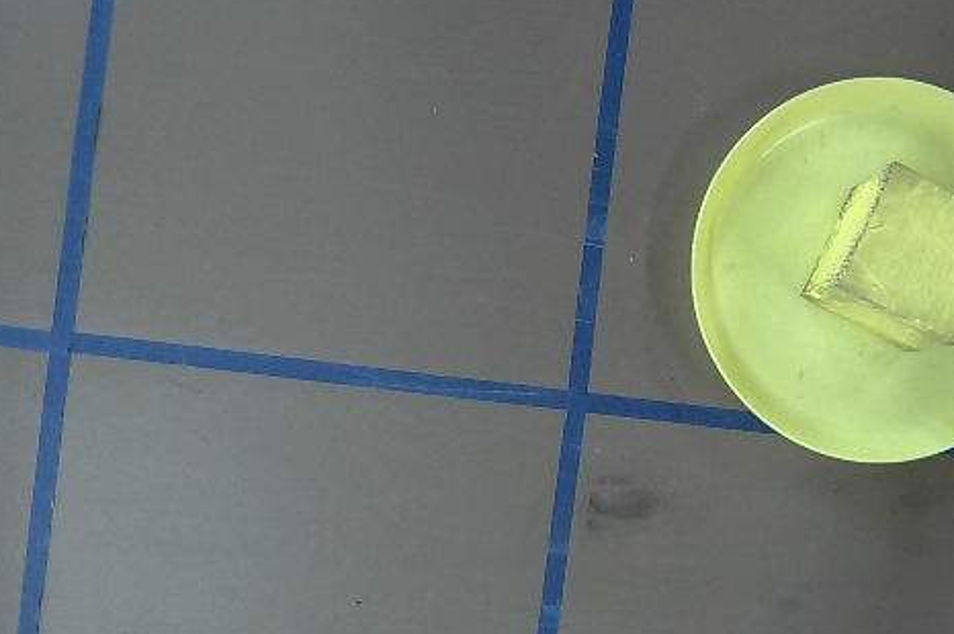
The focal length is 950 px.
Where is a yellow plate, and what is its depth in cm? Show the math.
Position in the image: (856, 397)
Endpoints: (879, 78), (879, 461)
Size in the image = 461 - 78 = 383 px
True size ≈ 18.4 cm
Depth = focal length × true size / size in the image = 950 × 18.4 / 383 = 45.6 cm
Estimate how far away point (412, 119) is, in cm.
45.3
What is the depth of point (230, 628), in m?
0.453
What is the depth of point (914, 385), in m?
0.471
